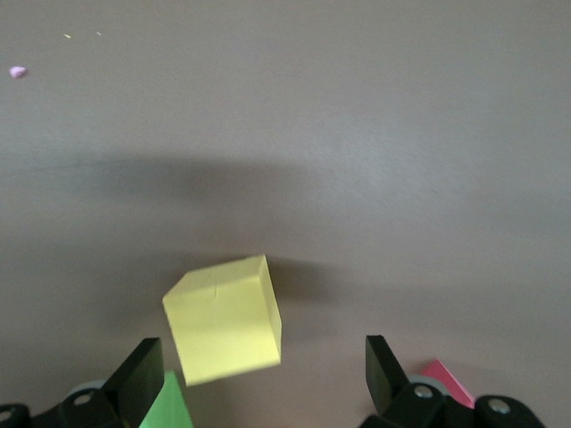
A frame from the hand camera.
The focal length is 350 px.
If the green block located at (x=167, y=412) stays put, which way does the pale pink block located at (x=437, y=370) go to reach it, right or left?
left
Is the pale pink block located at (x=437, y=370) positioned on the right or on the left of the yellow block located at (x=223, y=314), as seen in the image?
right
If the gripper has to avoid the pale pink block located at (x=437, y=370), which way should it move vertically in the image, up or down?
up
